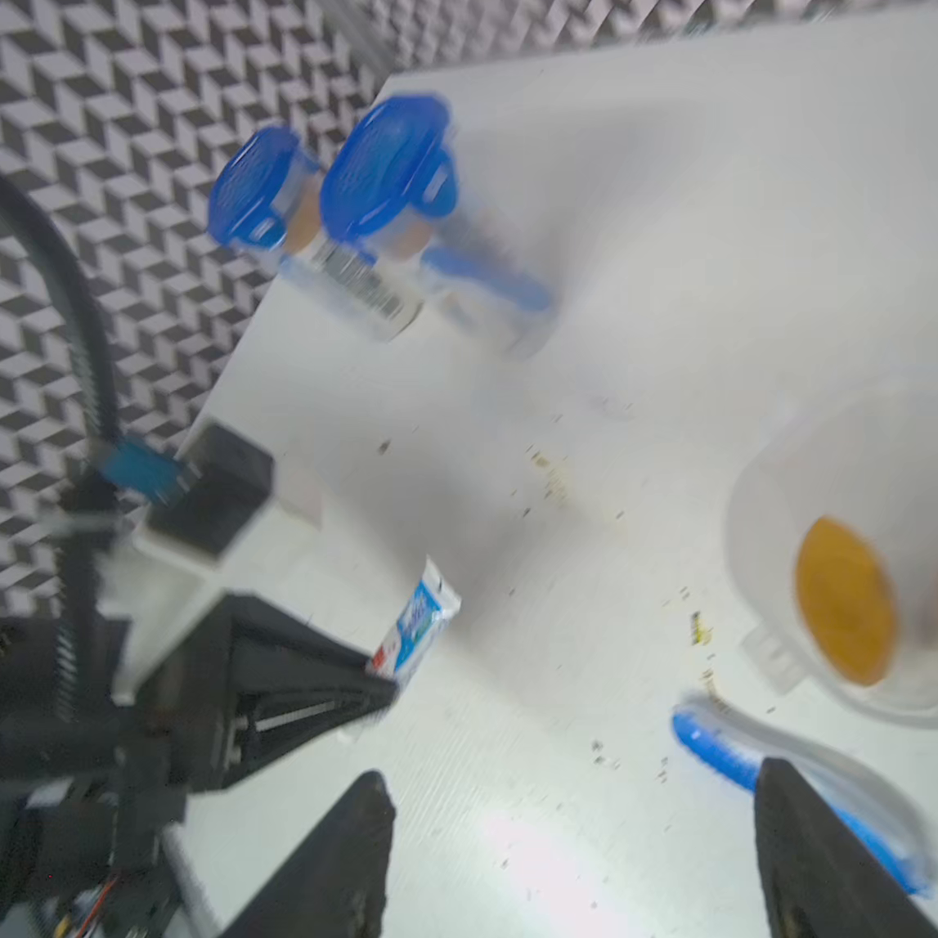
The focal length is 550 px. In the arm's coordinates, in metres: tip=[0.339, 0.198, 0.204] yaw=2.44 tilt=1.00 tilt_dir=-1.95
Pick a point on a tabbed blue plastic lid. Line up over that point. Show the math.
Tabbed blue plastic lid: pixel (391, 170)
Going straight down, the gripper lands at: (733, 788)
Gap right in the image ≈ -0.106 m
Gap up in the image ≈ 0.264 m
Image right, in the arm's axes = (cos(yaw), sin(yaw)) = (cos(2.44), sin(2.44)) = (-0.764, 0.645)
Image up, in the arm's axes = (-sin(yaw), cos(yaw)) = (-0.645, -0.764)
Move = gap right · image right + gap up · image up = -0.106 · (-0.764, 0.645) + 0.264 · (-0.645, -0.764) = (-0.089, -0.270) m
New position = tip + move = (0.339, 0.198) + (-0.089, -0.270) = (0.250, -0.072) m
Length of the move = √((-0.089)² + (-0.270)²) = 0.284 m
Lined up before moving (within 0.02 m)? 0.284 ≥ 0.02, so no
